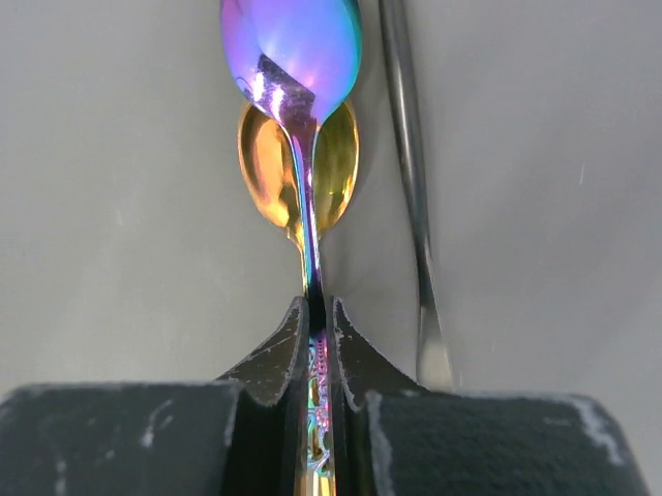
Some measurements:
how far away is the point at (150,164) from the camera in this shot
Report lengths in cm. Roughly is fine.
Answer:
Somewhere near 14 centimetres.
Checking: how far is the point at (401,187) from my camera right now (cm)? Roughly is fine.
Answer:
14 centimetres, roughly.
Please tell me the depth of the point at (218,136) as seen from the camera. Report lengths in cm. Roughly is fine.
Answer:
Roughly 14 centimetres.
Any idea how far the point at (549,222) is from the point at (401,187) (cm)? Roughly is fine.
Answer:
About 5 centimetres.
